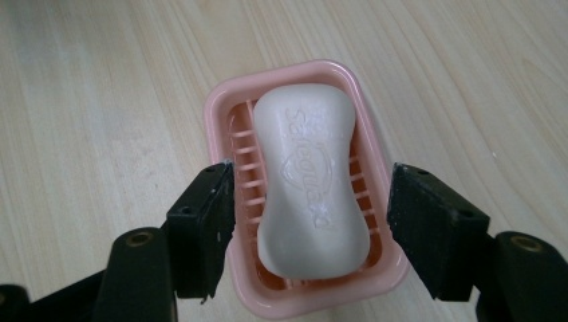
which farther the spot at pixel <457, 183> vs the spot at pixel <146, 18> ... the spot at pixel <146, 18>
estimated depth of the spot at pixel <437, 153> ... 17.8cm
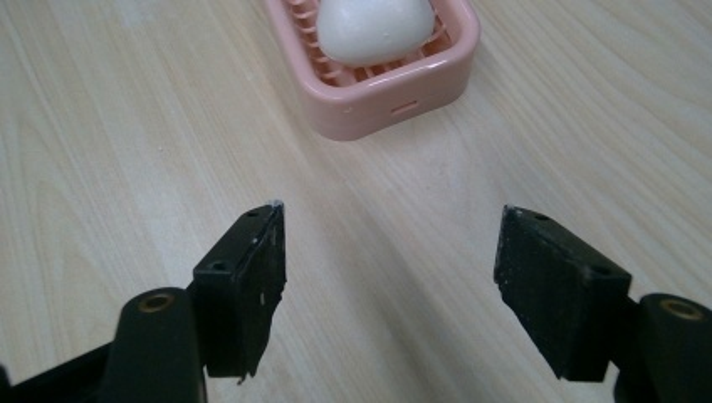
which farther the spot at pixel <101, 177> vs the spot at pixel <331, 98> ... the spot at pixel <101, 177>
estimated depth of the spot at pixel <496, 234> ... 16.5cm
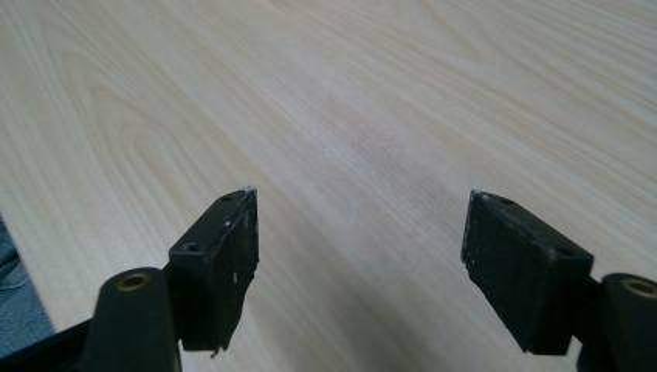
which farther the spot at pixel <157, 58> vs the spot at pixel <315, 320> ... the spot at pixel <157, 58>
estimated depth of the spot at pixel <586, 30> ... 19.0cm
